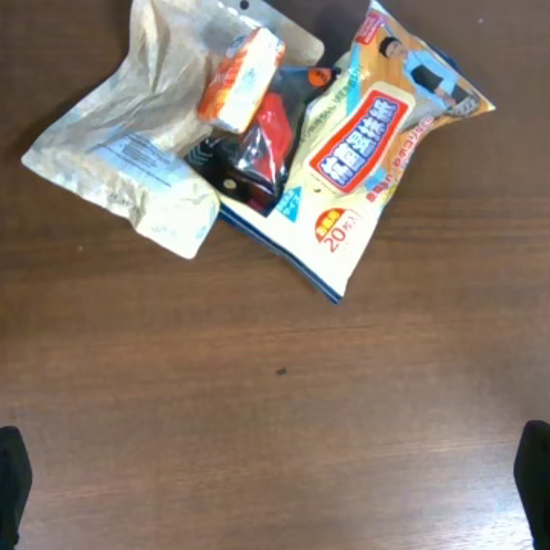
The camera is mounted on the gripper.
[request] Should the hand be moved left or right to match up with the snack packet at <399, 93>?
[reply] Right.
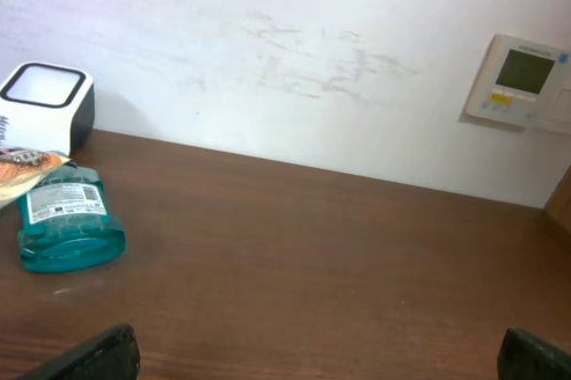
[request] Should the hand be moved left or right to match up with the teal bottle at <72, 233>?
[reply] Left.
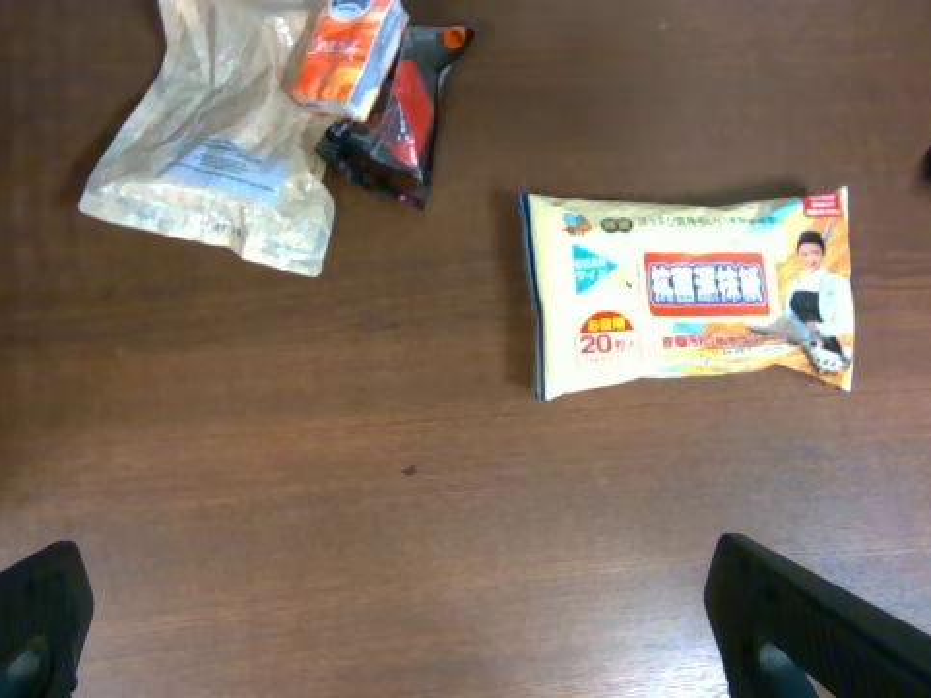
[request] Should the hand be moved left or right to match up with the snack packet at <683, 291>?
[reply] Right.
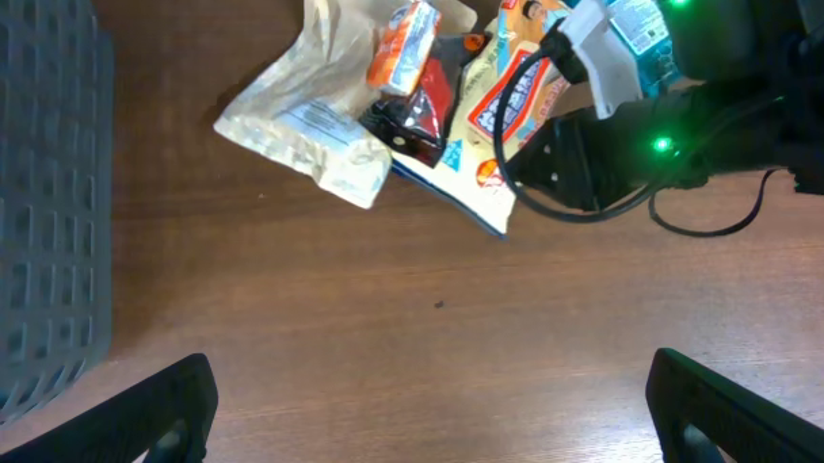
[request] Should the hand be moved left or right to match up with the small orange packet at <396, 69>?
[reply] Left.
